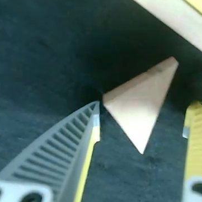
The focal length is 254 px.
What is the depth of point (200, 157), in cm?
8.9
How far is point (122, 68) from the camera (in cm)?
11.3
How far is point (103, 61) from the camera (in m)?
0.110
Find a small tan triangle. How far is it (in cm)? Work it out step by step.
Location: (140, 103)
Edge pixels: (114, 88), (161, 107)
Apparent size = √((161 − 114)² + (107 − 88)²) = 51 px
Real size ≈ 2.5 cm
Depth = focal length × real size / apparent size = 254 × 2.5 / 51 = 12.5 cm
